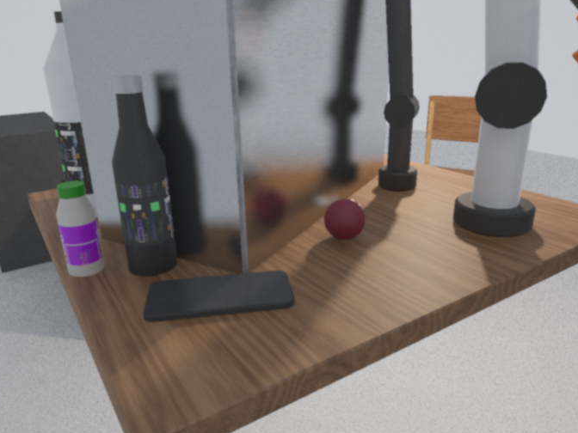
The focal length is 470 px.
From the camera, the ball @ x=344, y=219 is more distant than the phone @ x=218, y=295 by 12.0 centimeters.
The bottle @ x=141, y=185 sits 52.2 centimeters from the camera.
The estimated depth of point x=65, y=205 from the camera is 53.7 centimeters.
